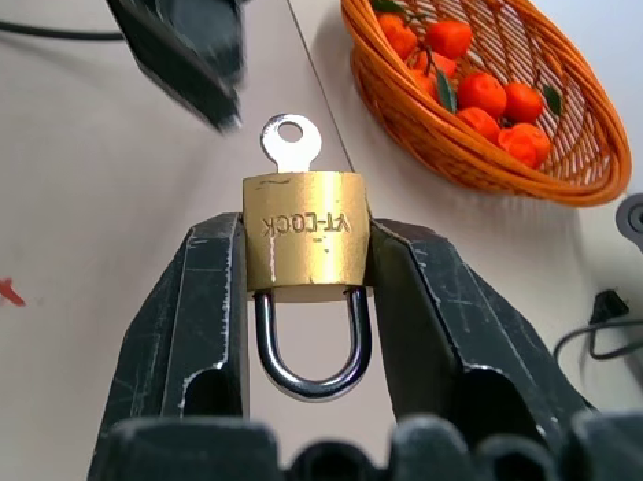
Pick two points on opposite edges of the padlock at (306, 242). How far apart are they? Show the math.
Physical span ≈ 5.4 cm
Edges: (306, 118), (306, 399)
Span in pixels = 399 − 118 = 281 px
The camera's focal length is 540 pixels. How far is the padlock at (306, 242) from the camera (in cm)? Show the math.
Distance = focal length × physical span / span in pixels = 540 × 5.4 / 281 = 10.4 cm
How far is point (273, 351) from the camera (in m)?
0.092
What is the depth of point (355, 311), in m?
0.095
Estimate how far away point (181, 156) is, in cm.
30.2
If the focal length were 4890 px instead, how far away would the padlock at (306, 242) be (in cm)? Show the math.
Distance = focal length × physical span / span in pixels = 4890 × 5.4 / 281 = 94.0 cm
